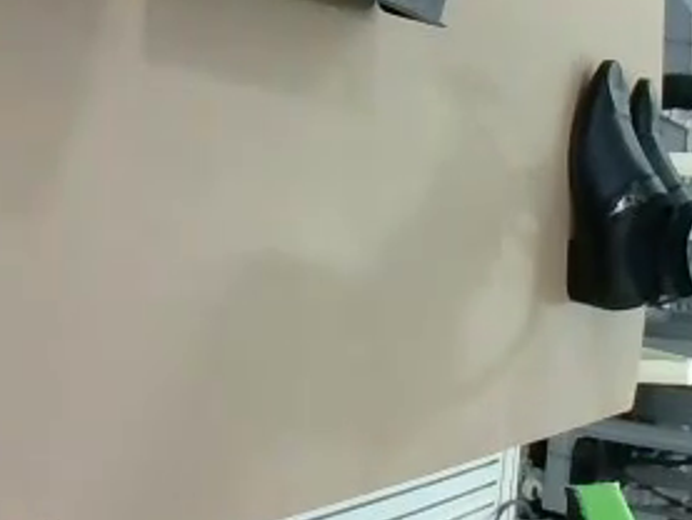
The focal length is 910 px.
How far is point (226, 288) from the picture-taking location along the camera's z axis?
1.877 feet

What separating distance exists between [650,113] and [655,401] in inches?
84.24

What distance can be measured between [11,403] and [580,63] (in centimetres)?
74.0

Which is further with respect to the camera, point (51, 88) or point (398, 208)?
point (398, 208)

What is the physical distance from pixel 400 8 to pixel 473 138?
8.85 inches

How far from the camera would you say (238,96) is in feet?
1.857

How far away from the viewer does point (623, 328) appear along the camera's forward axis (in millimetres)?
1135

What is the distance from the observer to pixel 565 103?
0.943m

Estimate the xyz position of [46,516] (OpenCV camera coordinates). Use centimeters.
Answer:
(-16.7, 14.3, 47.4)

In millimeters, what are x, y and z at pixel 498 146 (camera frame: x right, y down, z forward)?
(142, -106, 833)

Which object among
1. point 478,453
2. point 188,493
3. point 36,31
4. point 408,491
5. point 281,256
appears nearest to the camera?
point 36,31

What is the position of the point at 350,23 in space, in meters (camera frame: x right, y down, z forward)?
(0.004, -0.172, 0.649)

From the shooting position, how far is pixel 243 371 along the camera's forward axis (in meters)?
0.592

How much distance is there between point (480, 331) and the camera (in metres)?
0.836

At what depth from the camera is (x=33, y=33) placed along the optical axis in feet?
1.460

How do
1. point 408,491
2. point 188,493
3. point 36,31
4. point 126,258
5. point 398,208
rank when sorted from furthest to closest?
point 408,491
point 398,208
point 188,493
point 126,258
point 36,31

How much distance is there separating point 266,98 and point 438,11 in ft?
0.462

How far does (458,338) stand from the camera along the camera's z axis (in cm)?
80.5

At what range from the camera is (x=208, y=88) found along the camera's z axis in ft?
1.787

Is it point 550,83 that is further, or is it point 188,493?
point 550,83

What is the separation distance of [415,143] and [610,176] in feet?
1.013

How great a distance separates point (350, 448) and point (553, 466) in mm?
2589

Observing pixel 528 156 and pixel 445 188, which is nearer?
pixel 445 188
